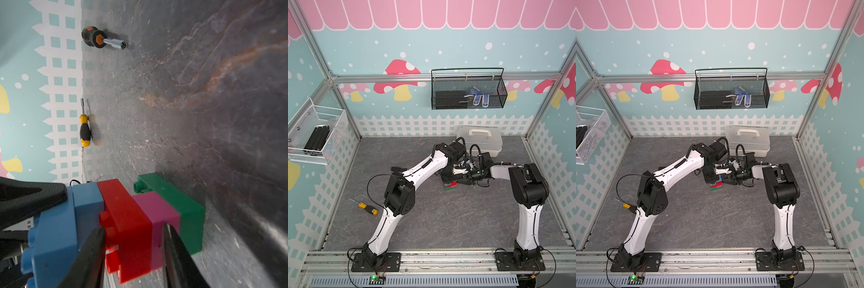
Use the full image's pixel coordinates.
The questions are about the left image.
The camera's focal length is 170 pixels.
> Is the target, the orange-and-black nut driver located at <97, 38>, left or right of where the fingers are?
left
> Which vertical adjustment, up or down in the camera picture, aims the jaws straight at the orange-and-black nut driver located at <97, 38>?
up
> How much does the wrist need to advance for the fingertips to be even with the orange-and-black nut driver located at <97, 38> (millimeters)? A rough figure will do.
264 mm
